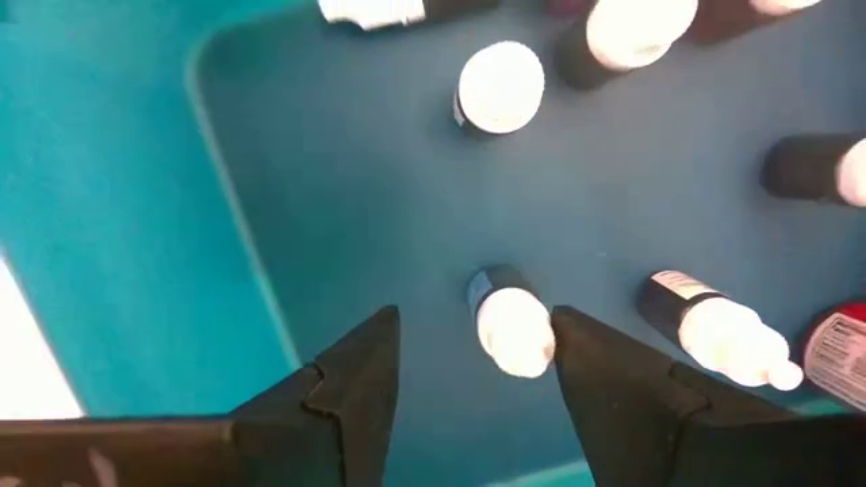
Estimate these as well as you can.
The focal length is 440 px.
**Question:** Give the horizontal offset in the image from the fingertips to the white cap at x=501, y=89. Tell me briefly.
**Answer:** 3mm right, approximately.

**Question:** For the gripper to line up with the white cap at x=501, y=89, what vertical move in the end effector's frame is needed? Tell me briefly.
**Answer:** Looks like 54mm up.

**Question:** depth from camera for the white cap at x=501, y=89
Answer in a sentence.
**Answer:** I'd say 88mm.

